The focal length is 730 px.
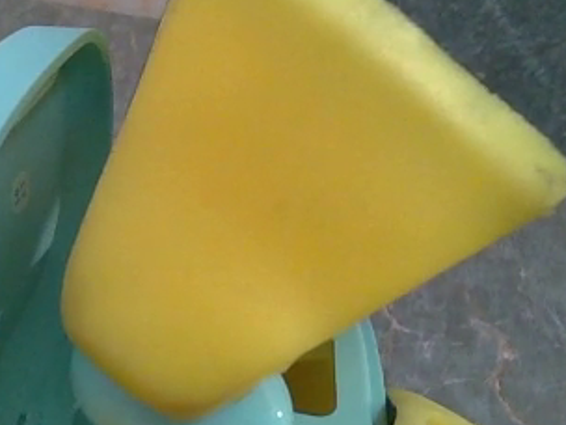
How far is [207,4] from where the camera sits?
5.1cm

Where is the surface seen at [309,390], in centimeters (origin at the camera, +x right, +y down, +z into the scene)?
(0.3, 2.0, 8.4)

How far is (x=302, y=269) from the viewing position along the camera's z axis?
55 millimetres

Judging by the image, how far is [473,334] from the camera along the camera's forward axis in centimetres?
46.6

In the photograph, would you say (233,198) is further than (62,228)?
No

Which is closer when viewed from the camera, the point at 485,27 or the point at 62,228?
the point at 485,27

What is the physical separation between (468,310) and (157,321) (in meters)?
0.444

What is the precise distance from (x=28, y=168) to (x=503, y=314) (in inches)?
17.03

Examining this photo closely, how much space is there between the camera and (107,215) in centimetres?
5.7

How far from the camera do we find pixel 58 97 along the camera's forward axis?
0.087 m

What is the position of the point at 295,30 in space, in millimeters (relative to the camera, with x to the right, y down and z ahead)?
(1, -12, 50)

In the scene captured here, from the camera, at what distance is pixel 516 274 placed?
1.662 feet

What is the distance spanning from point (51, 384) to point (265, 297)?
0.118 ft

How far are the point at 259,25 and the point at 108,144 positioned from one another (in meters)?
0.058

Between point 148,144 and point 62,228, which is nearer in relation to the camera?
point 148,144

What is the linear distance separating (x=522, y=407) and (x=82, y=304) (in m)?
0.409

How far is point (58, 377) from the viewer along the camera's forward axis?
0.080 m

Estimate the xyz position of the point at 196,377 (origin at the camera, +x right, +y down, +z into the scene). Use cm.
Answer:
(-0.7, 1.3, 5.9)

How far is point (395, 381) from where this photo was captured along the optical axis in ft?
1.432

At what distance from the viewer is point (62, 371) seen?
81mm

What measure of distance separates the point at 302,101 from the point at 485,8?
0.52 inches
